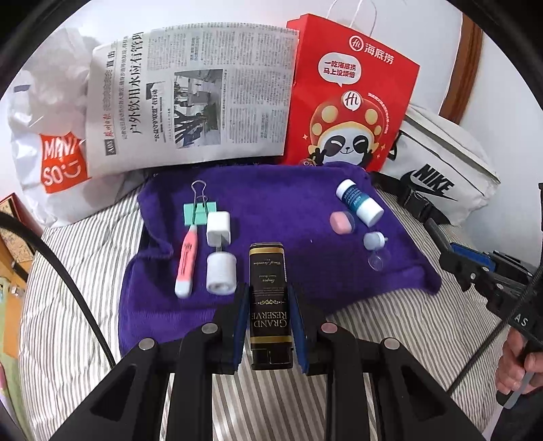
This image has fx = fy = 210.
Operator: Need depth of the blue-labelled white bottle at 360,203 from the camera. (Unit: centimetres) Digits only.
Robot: 27.5
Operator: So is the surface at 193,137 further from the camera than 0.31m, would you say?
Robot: nope
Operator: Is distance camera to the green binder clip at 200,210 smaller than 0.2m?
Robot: nope
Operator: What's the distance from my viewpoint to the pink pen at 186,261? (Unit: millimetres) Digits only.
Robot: 201
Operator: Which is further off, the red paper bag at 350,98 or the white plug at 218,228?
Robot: red paper bag
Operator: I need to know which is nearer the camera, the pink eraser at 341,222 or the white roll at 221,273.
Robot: white roll
